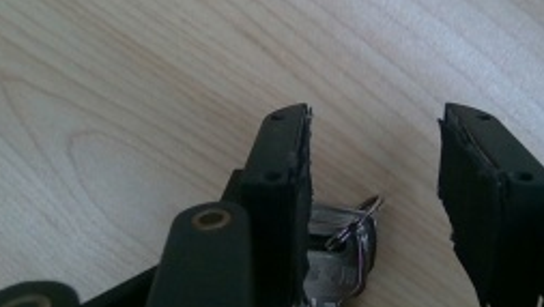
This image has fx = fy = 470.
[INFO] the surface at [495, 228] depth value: 7.0 centimeters.
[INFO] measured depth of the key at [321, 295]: 13.4 centimeters.
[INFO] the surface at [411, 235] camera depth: 13.4 centimeters.
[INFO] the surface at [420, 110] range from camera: 13.1 centimeters.
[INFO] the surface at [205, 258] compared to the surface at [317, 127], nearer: The surface at [205, 258].
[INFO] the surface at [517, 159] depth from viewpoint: 7.3 centimeters.
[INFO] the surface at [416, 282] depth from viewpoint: 13.5 centimeters.
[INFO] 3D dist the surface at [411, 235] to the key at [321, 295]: 3.1 centimeters.
